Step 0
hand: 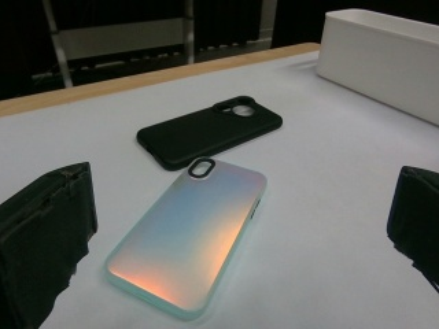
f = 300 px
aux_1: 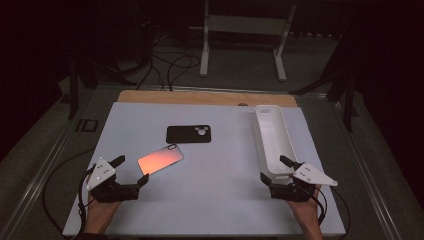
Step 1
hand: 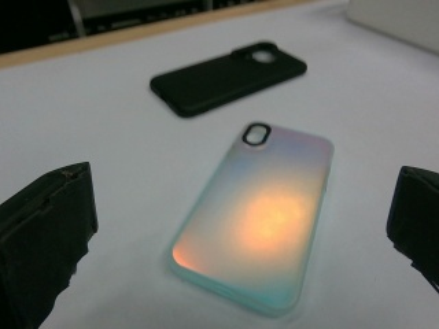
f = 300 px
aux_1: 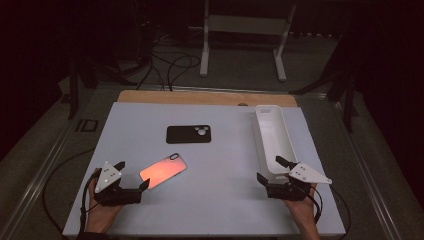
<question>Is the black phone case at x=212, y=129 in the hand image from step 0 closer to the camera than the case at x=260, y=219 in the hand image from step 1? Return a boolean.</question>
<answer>False</answer>
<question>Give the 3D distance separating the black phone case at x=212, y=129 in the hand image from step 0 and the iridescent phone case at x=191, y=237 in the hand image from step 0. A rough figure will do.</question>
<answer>About 15 cm</answer>
